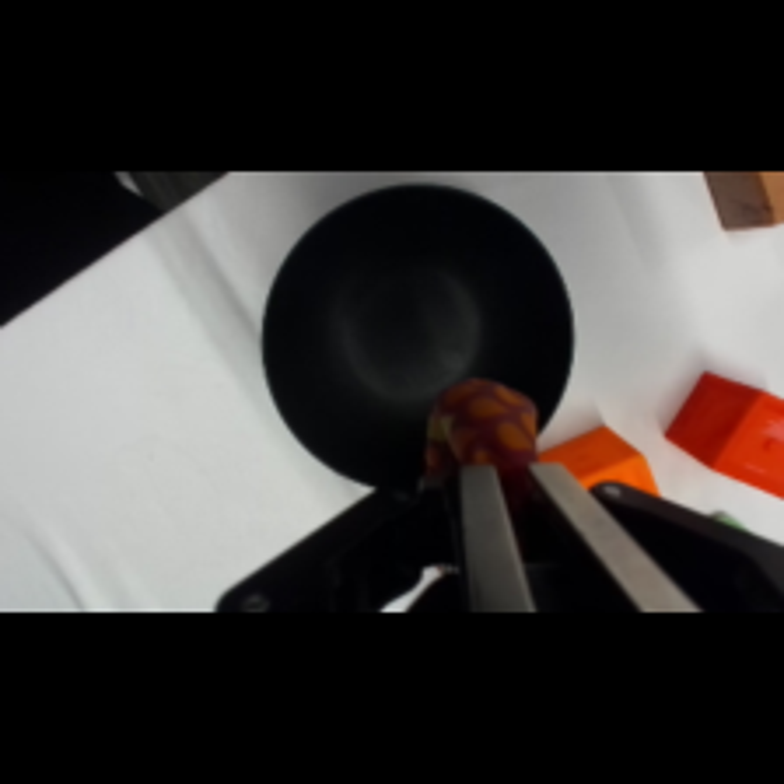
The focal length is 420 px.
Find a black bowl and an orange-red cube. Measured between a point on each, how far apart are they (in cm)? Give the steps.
Black bowl: at (397, 299), depth ~ 28.9 cm
Orange-red cube: at (733, 428), depth ~ 25.9 cm
Offset across the image ~ 22.3 cm
Depth offset = 28.9 - 25.9 = 3.0 cm
Straight-line distance = sqrt(offset across the image**2 + depth offset**2) = sqrt(22.3**2 + 3.0**2) = 22.5 cm
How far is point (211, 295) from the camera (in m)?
0.29
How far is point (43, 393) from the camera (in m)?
0.32
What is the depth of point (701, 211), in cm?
27.1
